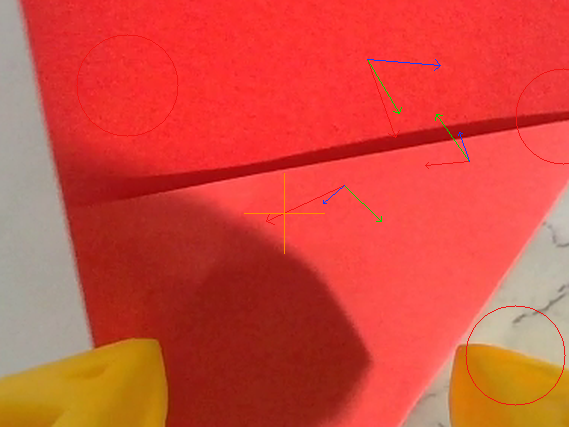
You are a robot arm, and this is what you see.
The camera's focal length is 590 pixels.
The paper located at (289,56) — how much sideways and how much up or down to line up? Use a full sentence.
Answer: Aiming the tool tip at the paper located at (289,56) without moving forward requires 0.4cm left and 3.8cm up.
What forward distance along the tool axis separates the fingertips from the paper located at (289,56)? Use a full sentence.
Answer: Projected onto the approach axis, the distance from the fingertips to the paper located at (289,56) comes to 4.6cm.
